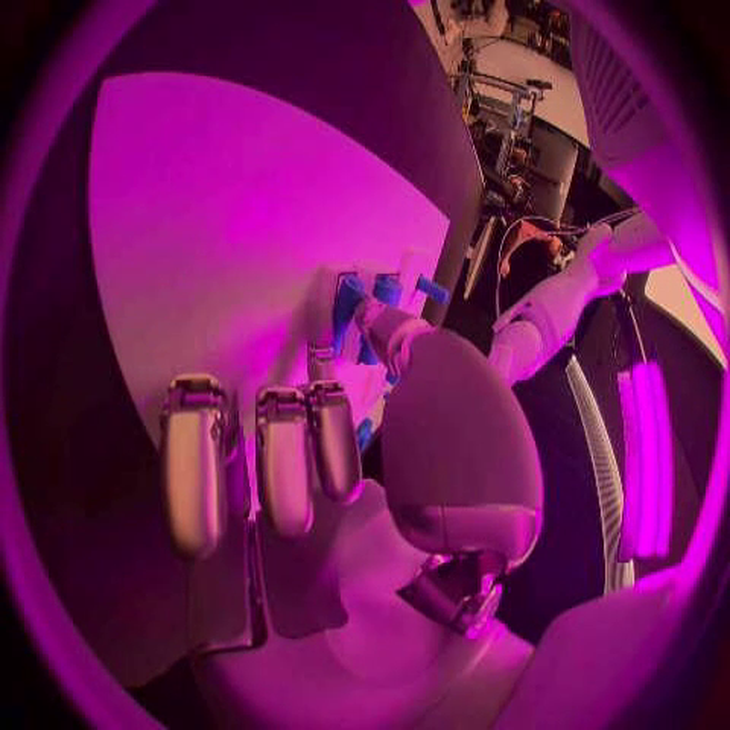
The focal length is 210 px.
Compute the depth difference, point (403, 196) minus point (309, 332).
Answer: 21 mm
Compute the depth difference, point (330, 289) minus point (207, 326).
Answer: 58 mm
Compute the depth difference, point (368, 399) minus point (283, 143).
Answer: 235 mm
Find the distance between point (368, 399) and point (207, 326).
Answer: 245 mm
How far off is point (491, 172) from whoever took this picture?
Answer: 401 mm
